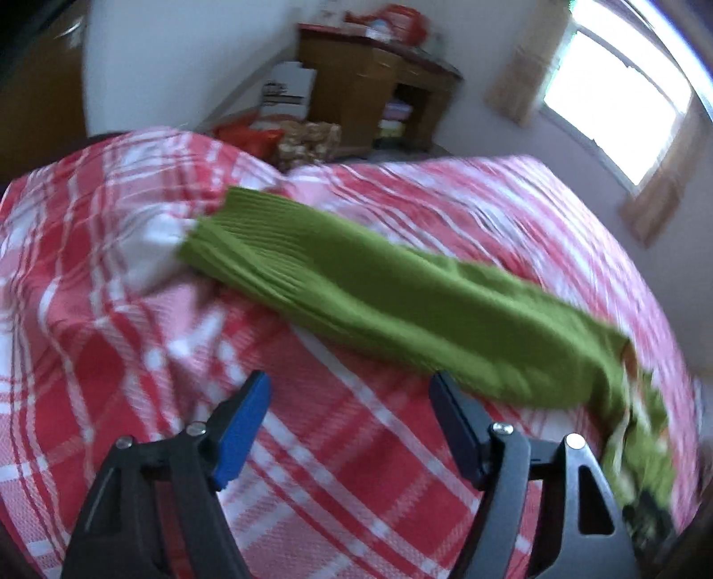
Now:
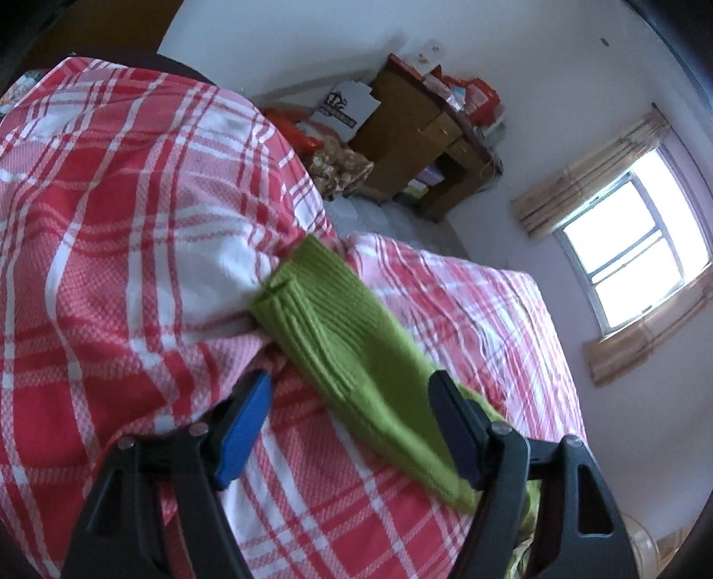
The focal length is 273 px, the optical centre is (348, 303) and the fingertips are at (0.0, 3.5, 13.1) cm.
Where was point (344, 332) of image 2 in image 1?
[278, 245]
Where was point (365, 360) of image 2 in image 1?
[312, 263]
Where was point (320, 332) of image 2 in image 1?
[246, 252]
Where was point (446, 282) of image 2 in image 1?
[420, 179]
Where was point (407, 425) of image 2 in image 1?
[387, 313]
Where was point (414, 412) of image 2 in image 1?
[394, 299]
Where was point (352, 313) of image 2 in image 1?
[284, 227]
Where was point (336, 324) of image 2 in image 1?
[267, 241]
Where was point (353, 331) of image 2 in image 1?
[289, 242]
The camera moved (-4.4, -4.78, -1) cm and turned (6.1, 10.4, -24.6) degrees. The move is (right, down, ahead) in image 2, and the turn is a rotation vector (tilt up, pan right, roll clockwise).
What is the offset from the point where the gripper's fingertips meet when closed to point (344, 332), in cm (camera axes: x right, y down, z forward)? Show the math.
In image 1: (278, 245)
Lens distortion: small
Without the rotation = (278, 245) rotated by (-6.1, -10.4, 24.6) degrees = (252, 236)
Disparity in y = 236 − 332 = -96 px
Pixels from centre = 236 − 303 = -67 px
Depth = (focal length × move down − pixels from centre × move ahead) / disparity = (273 × (-4.78) − (-67) × (-1)) / (-96) = (-1304.94 − 67) / (-96) = -1371.94 / (-96) = 14.3 cm
Right of the camera = (x − centre x) × depth / focal length = (344 − 348) × 14.3 / 273 = -0.2 cm
Down from the camera = (y − centre y) × depth / focal length = (332 − 303) × 14.3 / 273 = 1.5 cm
From the fingertips = (right, down, depth) − fingertips = (-0.2, 1.5, 14.3) − (0.0, 3.5, 13.1) = (-0.2, -2.0, 1.2) cm
Would the fingertips close on that exact spot? no
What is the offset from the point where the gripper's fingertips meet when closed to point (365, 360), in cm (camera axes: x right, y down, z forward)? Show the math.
In image 1: (312, 263)
Lens distortion: small
Without the rotation = (312, 263) rotated by (-6.1, -10.4, 24.6) degrees = (277, 268)
Disparity in y = 268 − 360 = -92 px
Pixels from centre = 268 − 303 = -35 px
Depth = (focal length × move down − pixels from centre × move ahead) / disparity = (273 × (-4.78) − (-35) × (-1)) / (-92) = (-1304.94 − 35) / (-92) = -1339.94 / (-92) = 14.6 cm
Right of the camera = (x − centre x) × depth / focal length = (365 − 348) × 14.6 / 273 = 0.9 cm
Down from the camera = (y − centre y) × depth / focal length = (360 − 303) × 14.6 / 273 = 3.0 cm
From the fingertips = (right, down, depth) − fingertips = (0.9, 3.0, 14.6) − (0.0, 3.5, 13.1) = (0.9, -0.5, 1.5) cm
Would the fingertips close on that exact spot? no
